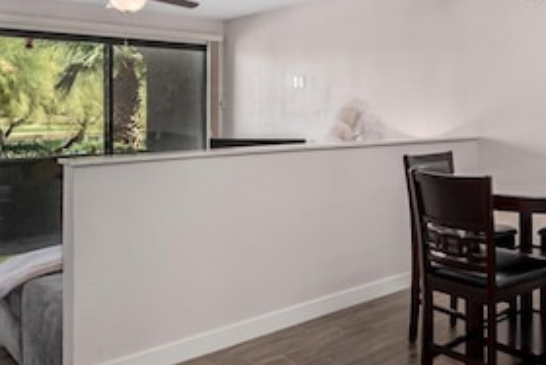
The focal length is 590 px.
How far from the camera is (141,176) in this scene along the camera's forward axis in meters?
3.07

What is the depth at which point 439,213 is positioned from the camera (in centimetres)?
238

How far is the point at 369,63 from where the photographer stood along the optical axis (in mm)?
5410

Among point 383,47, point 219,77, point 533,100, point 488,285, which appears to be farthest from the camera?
point 219,77

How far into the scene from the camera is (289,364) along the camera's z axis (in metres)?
3.15

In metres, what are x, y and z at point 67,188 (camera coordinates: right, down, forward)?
(-0.90, 0.01, 2.92)

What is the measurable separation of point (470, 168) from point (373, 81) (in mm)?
1409

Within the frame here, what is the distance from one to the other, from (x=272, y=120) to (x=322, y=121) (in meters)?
0.85

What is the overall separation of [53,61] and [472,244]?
5.25 meters

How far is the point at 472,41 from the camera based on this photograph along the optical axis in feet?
14.4

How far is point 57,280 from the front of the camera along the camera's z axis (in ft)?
11.5

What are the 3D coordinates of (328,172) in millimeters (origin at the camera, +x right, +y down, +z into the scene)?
(369, -70, 3784)

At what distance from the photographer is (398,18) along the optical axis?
5037 mm

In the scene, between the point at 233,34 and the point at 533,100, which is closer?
the point at 533,100

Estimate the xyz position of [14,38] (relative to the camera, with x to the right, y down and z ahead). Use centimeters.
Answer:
(-245, -144, 612)

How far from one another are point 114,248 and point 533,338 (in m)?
2.07

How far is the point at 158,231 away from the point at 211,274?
1.31 feet

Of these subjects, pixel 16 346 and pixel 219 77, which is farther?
pixel 219 77

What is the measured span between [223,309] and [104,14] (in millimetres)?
4266

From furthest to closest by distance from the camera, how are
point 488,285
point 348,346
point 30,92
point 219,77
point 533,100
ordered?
point 219,77 → point 30,92 → point 533,100 → point 348,346 → point 488,285

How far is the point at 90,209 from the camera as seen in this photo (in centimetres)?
295

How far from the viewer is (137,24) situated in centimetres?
675
